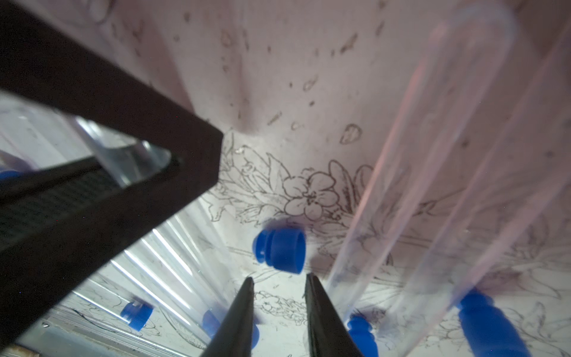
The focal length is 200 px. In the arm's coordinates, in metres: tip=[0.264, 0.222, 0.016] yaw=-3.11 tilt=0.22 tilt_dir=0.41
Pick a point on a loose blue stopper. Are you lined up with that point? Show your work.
Loose blue stopper: pixel (280, 250)
Spot straight below the gripper: (285, 270)
Gap right in the image ≈ 0.000 m
Gap up in the image ≈ 0.026 m
Image right, in the arm's axes = (cos(yaw), sin(yaw)) = (cos(-3.11), sin(-3.11)) = (-1.000, -0.032)
Image up, in the arm's axes = (-sin(yaw), cos(yaw)) = (0.032, -1.000)
Move = gap right × image right + gap up × image up = 0.000 × (-1.000, -0.032) + 0.026 × (0.032, -1.000) = (0.001, -0.026) m
New position = tip + move = (0.264, 0.222) + (0.001, -0.026) = (0.265, 0.196) m
Distance to move = √(0.001² + (-0.026)²) = 0.026 m
Lined up (within 0.02 m)? 0.026 ≥ 0.02, so no
